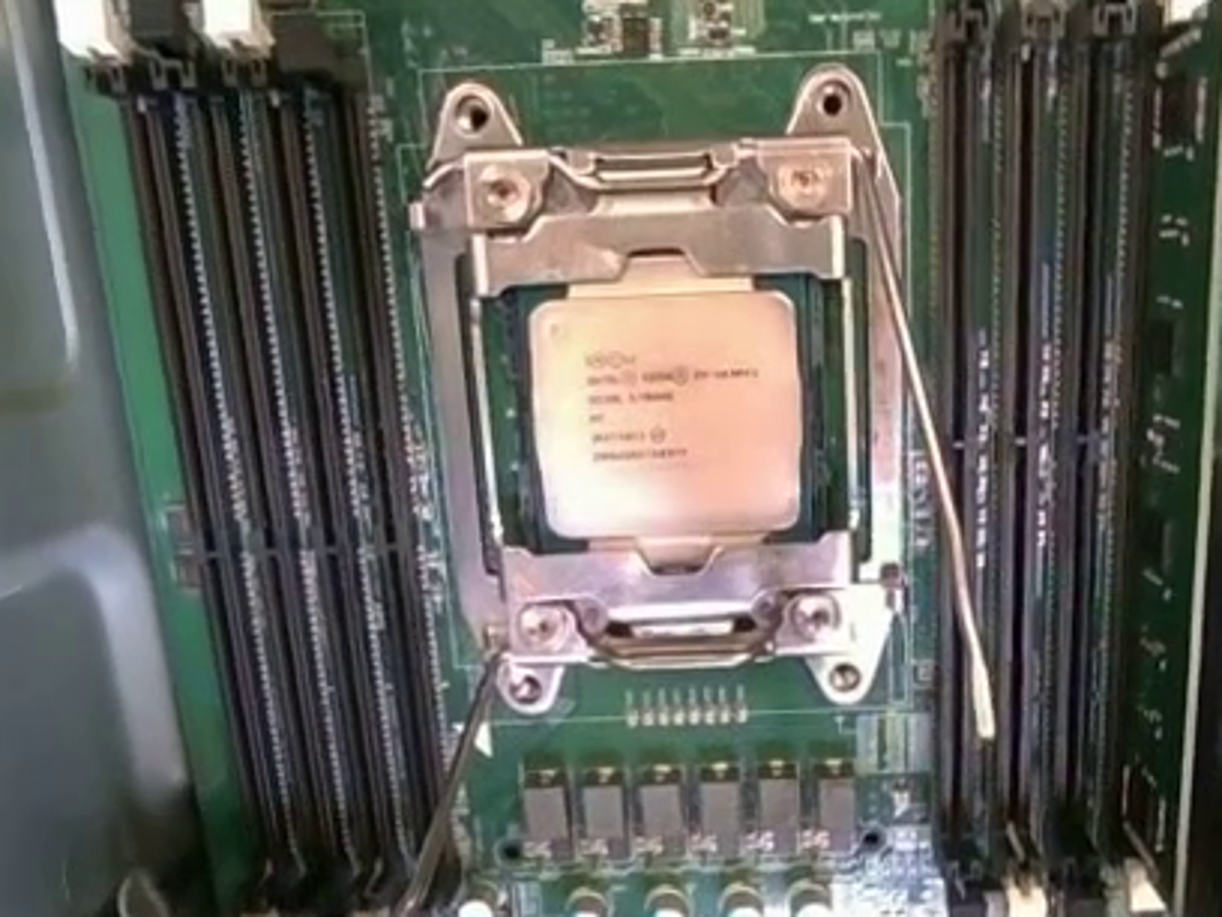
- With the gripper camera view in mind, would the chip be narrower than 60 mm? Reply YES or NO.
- YES
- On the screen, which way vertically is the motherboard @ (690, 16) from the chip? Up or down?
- up
